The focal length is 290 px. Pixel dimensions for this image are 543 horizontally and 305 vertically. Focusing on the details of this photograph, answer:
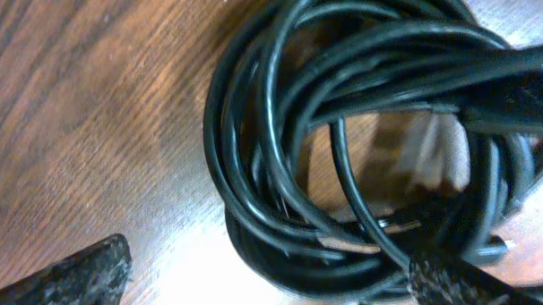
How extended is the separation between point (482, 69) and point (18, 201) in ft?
0.528

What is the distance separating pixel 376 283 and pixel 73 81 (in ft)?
0.423

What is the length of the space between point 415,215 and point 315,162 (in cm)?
5.0

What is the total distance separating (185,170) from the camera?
115 mm

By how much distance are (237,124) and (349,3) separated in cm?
4.8

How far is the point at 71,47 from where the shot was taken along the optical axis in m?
0.092

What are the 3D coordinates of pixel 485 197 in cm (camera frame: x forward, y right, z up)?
(9.5, 7.1, -1.5)

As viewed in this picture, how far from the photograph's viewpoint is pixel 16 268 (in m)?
0.128

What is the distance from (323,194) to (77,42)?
10.5 cm

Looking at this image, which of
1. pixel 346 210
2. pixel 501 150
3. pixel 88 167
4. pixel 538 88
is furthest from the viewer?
pixel 346 210

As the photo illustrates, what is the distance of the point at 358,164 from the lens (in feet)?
0.399

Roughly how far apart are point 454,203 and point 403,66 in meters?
0.065

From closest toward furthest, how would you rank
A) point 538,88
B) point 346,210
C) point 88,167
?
point 538,88
point 88,167
point 346,210

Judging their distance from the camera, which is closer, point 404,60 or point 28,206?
point 404,60

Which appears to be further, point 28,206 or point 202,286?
point 202,286

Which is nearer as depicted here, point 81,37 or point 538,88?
point 538,88

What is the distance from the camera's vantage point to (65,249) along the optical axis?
0.126m

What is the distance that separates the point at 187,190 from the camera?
0.391ft

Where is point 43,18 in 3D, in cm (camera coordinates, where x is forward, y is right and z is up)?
(8.7, -6.9, 4.0)

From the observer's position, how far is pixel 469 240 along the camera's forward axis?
0.102m

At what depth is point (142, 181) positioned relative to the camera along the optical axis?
115 mm

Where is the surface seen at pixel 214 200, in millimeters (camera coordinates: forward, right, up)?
(123, -24, -20)

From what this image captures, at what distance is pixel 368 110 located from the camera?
0.085m
